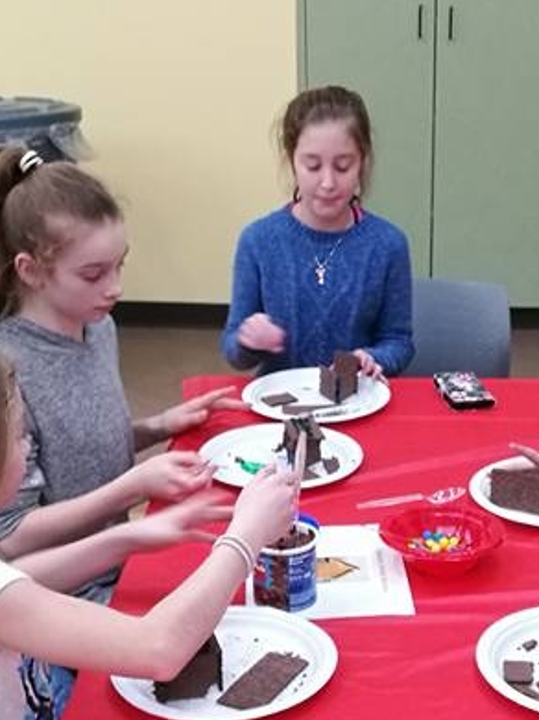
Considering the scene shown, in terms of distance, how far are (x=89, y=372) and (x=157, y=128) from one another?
10.5 ft

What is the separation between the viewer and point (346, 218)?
2.73m

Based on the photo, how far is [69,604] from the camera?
4.64 ft

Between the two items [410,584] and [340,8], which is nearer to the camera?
[410,584]

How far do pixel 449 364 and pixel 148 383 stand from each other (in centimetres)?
219

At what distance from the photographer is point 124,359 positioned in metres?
5.20

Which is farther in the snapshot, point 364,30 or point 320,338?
point 364,30

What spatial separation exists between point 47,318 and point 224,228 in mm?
3232

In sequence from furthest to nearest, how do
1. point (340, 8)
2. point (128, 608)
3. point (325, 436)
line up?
point (340, 8) → point (325, 436) → point (128, 608)

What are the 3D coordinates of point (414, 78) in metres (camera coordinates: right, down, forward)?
(0.55, -1.05, 5.03)

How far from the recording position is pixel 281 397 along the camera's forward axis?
2358 mm

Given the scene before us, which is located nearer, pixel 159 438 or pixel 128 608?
pixel 128 608

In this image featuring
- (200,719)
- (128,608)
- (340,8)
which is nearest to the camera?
(200,719)

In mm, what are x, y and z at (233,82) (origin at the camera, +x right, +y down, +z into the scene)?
(-129, -1043, 5146)

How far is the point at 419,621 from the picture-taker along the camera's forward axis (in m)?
1.58

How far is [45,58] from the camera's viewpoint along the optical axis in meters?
5.24

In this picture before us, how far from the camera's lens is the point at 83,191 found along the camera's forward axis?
210 centimetres

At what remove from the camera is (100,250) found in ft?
6.84

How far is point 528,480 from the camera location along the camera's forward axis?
193cm

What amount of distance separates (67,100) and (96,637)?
13.6 feet

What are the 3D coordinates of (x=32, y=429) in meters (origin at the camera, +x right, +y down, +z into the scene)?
(-0.37, 0.11, 2.07)

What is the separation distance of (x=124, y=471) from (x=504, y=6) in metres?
3.27

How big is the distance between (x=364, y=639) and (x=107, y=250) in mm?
826
